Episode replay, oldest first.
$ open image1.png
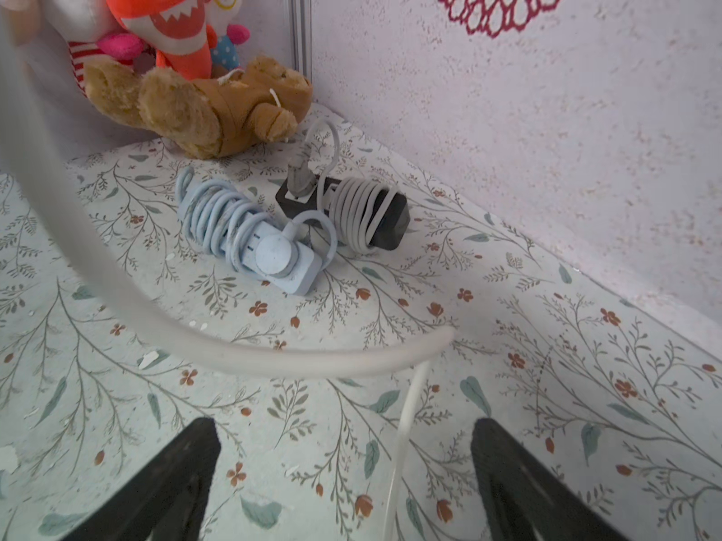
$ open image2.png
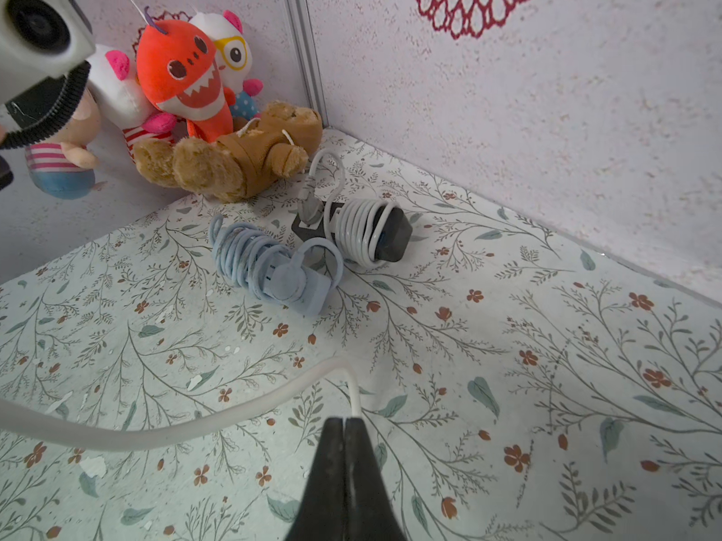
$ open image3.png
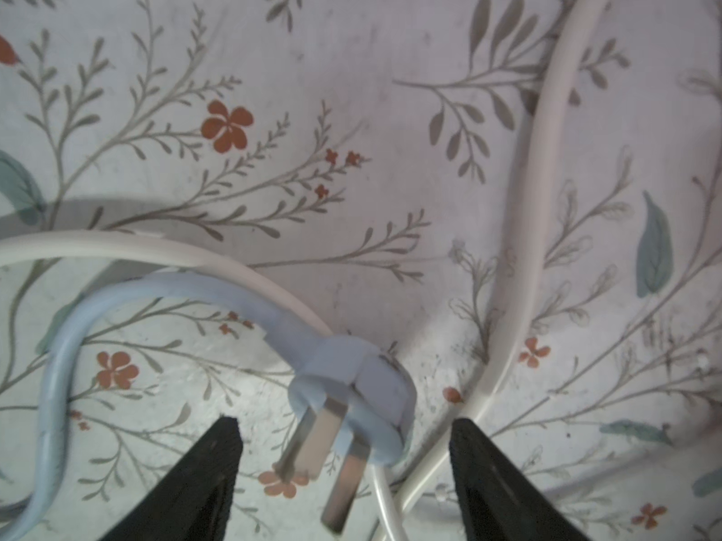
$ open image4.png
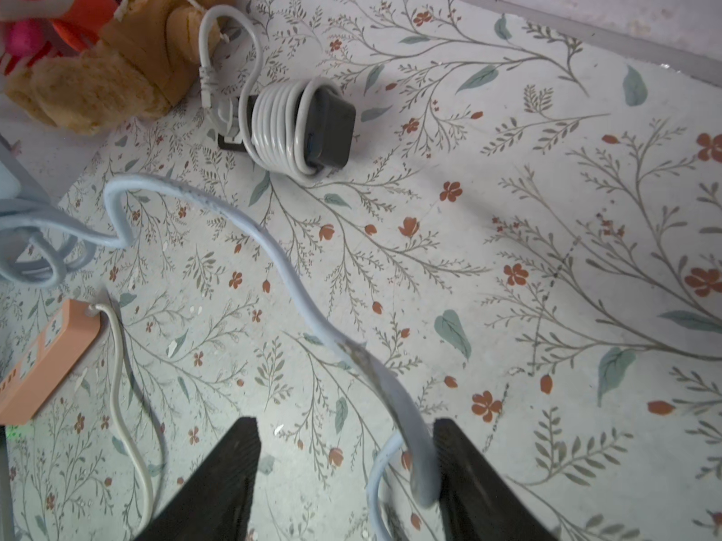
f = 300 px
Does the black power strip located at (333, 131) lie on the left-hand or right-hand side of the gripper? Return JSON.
{"result": "left"}
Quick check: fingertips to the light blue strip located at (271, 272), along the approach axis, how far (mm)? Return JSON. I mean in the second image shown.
{"result_mm": 239}
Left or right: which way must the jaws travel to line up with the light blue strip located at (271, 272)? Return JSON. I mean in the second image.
{"result": "left"}
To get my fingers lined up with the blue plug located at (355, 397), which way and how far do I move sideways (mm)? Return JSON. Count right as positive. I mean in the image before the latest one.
{"right_mm": 2}
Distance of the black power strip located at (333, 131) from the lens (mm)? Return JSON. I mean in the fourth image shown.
{"result_mm": 231}
